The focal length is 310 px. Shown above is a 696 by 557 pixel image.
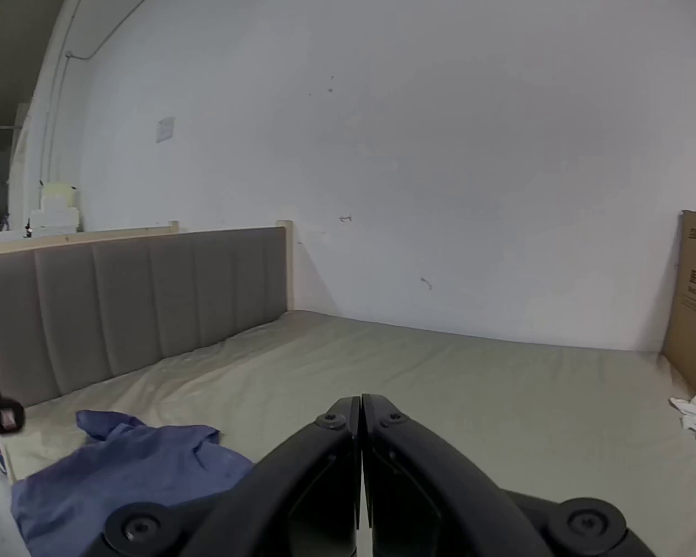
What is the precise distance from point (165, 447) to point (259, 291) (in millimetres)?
764

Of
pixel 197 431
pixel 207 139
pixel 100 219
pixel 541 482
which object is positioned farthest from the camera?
pixel 100 219

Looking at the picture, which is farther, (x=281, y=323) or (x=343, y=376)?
(x=281, y=323)

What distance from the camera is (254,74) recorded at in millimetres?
1318

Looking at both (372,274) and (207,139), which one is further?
(207,139)

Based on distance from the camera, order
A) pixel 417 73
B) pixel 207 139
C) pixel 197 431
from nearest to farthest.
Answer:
pixel 197 431 → pixel 417 73 → pixel 207 139

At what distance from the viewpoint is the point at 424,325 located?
1136 millimetres

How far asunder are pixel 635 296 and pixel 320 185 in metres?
1.265

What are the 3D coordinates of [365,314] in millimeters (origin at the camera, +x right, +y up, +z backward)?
(69, -145, -1241)

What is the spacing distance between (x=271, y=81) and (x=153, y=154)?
1.140 metres

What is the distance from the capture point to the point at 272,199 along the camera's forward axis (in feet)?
4.490

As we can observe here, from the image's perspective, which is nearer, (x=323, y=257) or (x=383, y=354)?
(x=383, y=354)

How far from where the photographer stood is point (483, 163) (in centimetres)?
93.7

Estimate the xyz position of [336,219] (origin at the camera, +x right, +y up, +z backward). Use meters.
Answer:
(-0.047, 0.232, -1.233)

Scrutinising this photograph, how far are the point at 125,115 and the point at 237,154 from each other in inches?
65.60

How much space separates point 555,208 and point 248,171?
131.8 cm

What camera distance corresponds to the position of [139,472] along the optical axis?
38.0 cm

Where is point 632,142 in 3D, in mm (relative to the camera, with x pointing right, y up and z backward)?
(925, 435, -667)

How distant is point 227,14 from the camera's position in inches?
53.29

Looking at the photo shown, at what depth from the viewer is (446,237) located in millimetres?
1043

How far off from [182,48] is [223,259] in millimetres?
1752

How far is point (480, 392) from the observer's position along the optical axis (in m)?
0.668

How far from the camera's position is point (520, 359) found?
816 millimetres
